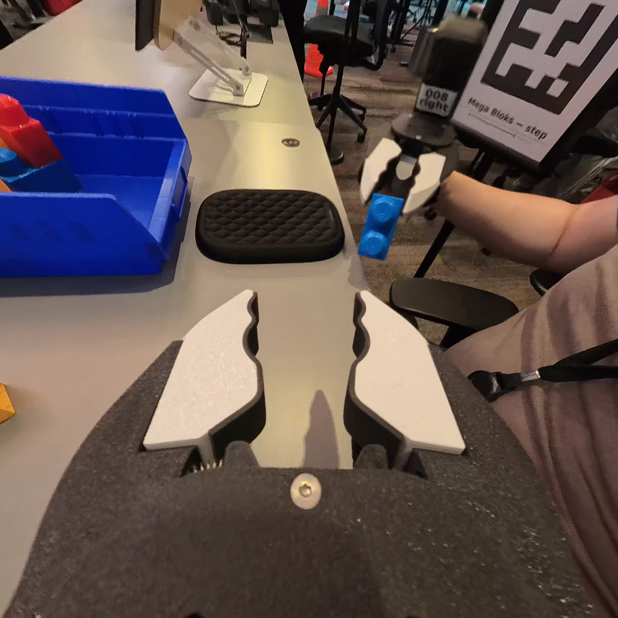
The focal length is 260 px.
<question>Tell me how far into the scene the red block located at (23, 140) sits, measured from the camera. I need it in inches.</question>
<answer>10.8</answer>
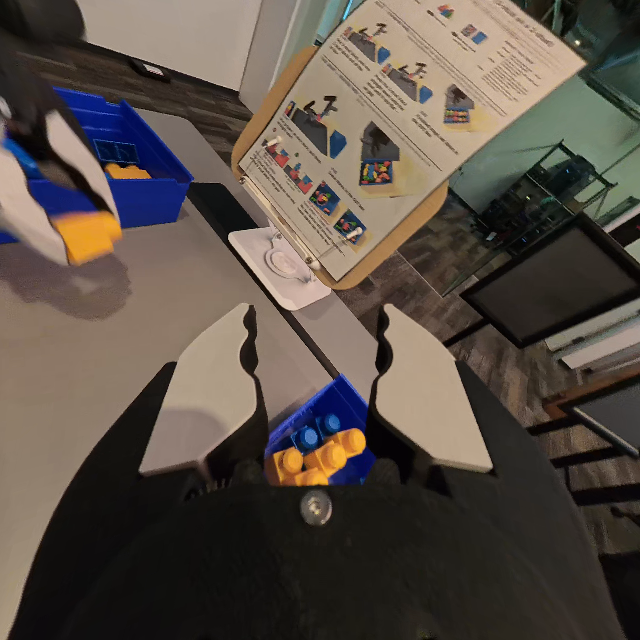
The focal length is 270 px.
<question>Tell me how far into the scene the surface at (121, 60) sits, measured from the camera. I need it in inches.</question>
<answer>87.4</answer>
